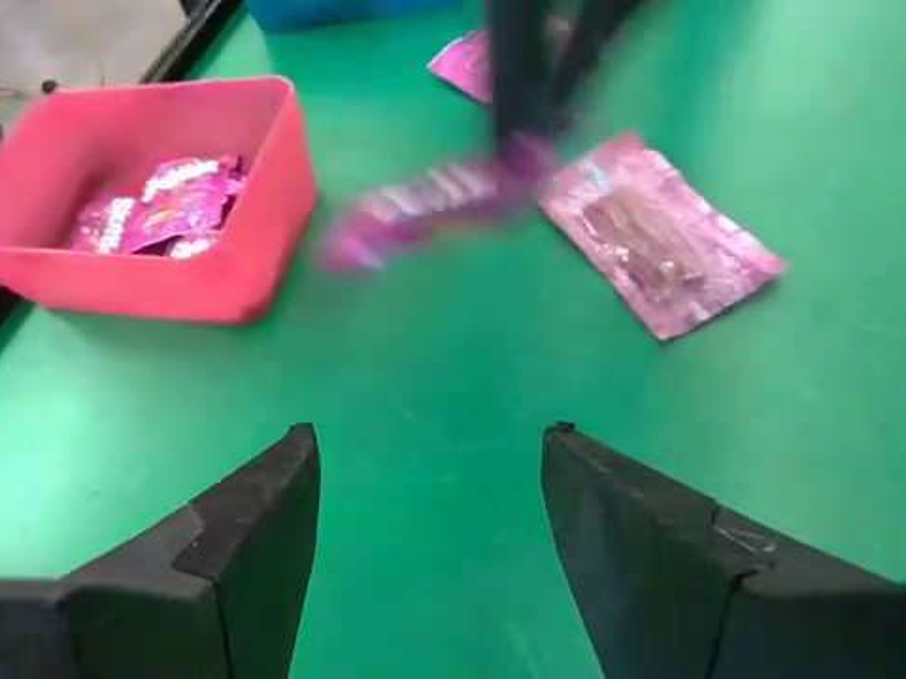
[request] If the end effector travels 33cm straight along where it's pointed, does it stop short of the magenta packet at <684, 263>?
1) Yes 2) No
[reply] 2
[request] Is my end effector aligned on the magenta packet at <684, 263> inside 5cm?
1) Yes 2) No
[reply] 2
